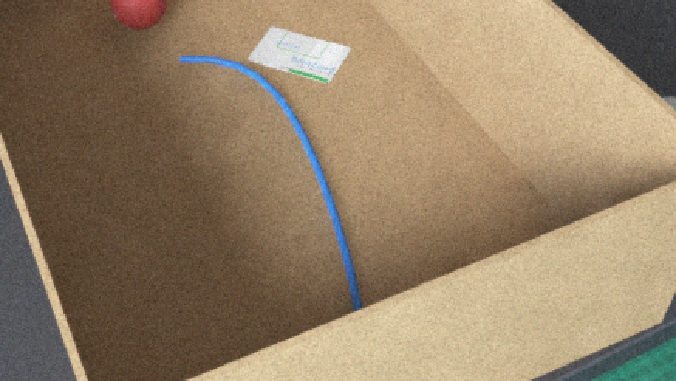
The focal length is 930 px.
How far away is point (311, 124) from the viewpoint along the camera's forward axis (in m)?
0.840

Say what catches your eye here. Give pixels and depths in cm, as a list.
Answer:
- card (299,54): 90.0 cm

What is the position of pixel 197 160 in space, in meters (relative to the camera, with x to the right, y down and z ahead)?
(-0.123, -0.026, 0.810)

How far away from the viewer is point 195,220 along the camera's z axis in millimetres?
766

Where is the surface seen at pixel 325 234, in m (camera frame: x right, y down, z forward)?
(-0.011, 0.035, 0.760)

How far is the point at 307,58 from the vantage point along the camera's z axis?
89.7 cm

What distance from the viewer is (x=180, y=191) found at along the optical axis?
0.787 m

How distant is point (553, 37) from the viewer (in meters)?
0.696

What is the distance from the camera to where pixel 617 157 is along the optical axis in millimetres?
680

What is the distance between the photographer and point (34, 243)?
539 millimetres

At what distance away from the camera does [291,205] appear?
0.779m
